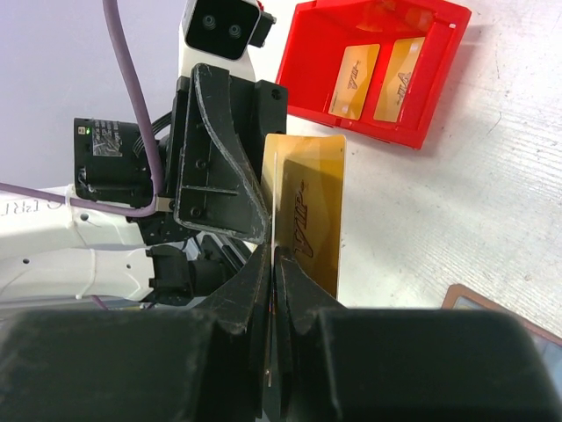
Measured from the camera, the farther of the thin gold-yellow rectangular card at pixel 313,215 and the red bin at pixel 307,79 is the red bin.
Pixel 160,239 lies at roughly 14 inches from the camera.
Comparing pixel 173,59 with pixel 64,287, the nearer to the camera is pixel 64,287.
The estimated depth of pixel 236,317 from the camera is 3 inches.
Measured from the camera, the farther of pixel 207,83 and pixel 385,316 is pixel 207,83.
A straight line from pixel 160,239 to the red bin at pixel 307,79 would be 10 inches long.
